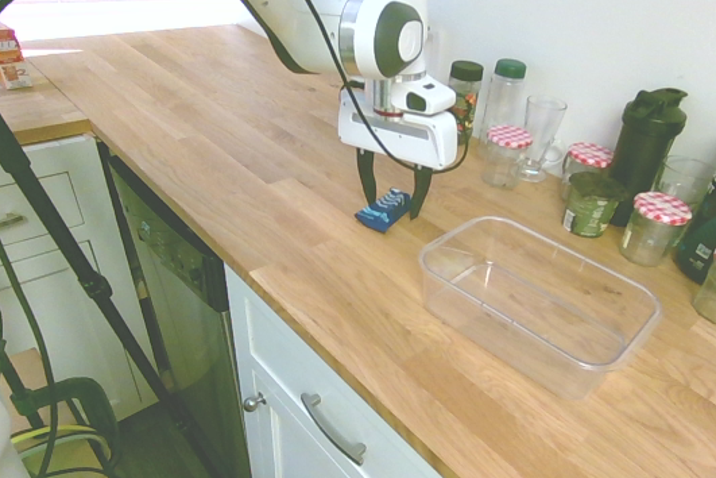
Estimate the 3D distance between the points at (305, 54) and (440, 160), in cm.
22.5
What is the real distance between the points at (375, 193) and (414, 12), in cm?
30.7
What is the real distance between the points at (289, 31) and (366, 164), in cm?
25.2
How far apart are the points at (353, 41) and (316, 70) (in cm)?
8.0
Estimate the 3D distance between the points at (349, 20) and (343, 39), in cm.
2.1
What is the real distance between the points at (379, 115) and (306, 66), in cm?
13.3
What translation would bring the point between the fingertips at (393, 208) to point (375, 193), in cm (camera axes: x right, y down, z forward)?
-2.9, -2.6, 1.5
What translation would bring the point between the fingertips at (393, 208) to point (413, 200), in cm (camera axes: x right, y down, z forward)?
3.2, -0.7, -4.6
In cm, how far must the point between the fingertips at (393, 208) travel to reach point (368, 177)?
6.3
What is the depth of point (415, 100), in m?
0.70
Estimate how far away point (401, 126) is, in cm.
75.8
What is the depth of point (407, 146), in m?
0.76
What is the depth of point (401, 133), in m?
0.76
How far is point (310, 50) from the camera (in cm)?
63.1
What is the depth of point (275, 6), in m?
0.58
